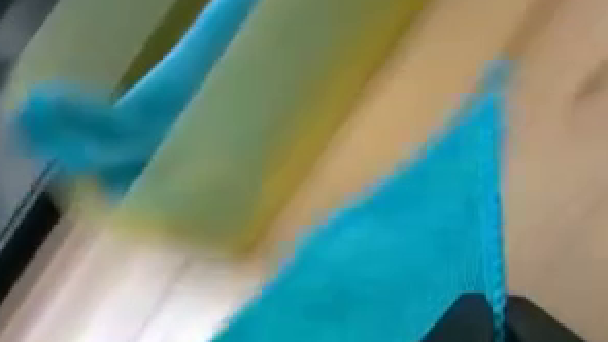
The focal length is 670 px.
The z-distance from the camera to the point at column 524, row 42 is 25.5 cm.
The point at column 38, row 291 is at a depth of 43.4 cm.
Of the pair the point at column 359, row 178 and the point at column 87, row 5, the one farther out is the point at column 87, row 5.
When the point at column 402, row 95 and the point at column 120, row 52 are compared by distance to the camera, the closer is the point at column 402, row 95.
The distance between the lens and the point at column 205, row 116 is 27.1 cm.
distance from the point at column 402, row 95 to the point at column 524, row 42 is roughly 5.8 cm
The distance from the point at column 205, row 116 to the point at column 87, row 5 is 18.2 cm.
